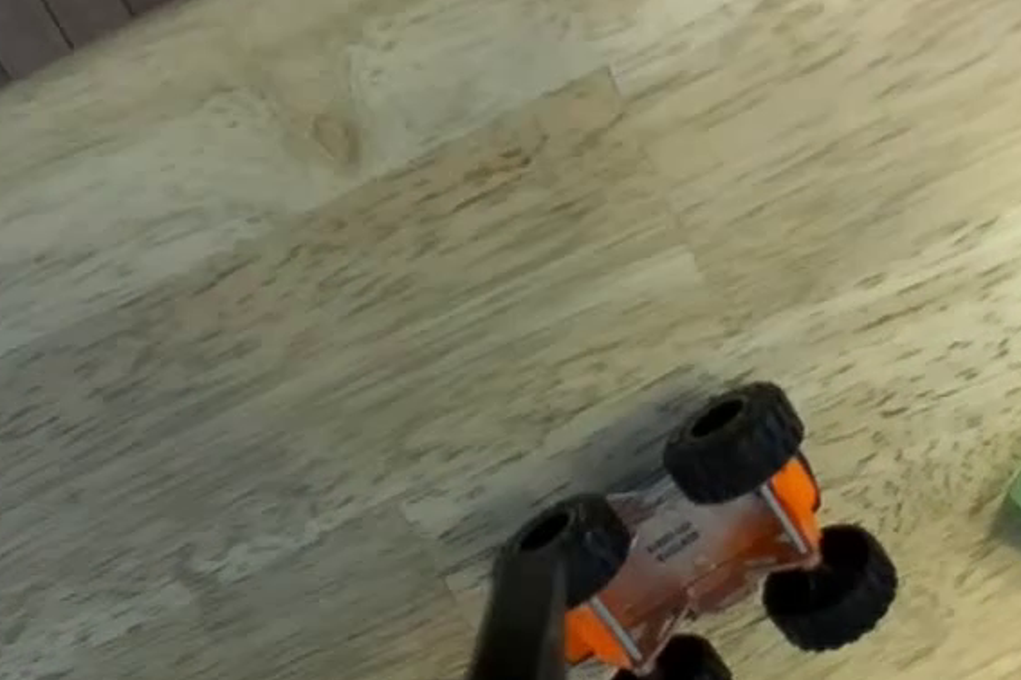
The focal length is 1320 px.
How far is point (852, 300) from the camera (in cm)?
28.9
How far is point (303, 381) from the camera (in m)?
0.277
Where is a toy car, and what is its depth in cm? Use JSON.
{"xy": [670, 545], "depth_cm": 26.7}
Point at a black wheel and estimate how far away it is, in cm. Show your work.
Position in the image: (733, 442)
Edges: (680, 488), (789, 402)
Size in pixels = sqrt((789 - 680)^2 + (488 - 402)^2) = 139 px
True size ≈ 2.6 cm
Distance = focal length * true size / size in pixels = 1320 * 2.6 / 139 = 24.7 cm
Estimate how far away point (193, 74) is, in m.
0.255
